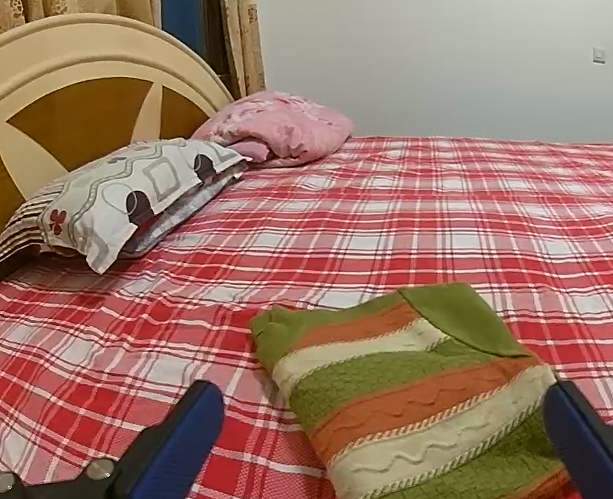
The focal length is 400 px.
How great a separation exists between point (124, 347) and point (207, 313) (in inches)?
4.58

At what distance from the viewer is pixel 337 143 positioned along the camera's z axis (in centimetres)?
130.2

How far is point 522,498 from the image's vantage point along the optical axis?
19.3 cm

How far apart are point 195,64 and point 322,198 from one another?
0.897 metres

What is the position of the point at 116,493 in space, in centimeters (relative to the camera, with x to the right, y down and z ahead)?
(-4.3, 4.9, 6.5)

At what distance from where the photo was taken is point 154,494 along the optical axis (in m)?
0.071

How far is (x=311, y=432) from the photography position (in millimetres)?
271

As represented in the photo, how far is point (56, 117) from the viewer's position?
78.4 cm

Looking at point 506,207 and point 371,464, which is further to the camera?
point 506,207

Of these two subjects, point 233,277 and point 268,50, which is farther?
point 268,50

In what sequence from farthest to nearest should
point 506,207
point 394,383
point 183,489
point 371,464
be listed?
point 506,207
point 394,383
point 371,464
point 183,489

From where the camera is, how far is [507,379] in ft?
0.870

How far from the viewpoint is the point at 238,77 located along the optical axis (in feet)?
5.327

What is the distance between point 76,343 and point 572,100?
2523 millimetres

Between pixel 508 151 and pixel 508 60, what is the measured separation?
1.093m

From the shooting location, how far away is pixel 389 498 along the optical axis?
20.0cm

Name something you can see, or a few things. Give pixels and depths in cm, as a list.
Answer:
- patterned pillow [132,198]: 63.6 cm
- folded knit sweater [417,413]: 25.8 cm
- red plaid bed [587,244]: 55.1 cm

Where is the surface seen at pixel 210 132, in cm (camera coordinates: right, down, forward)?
(-31.9, -37.2, 122.2)
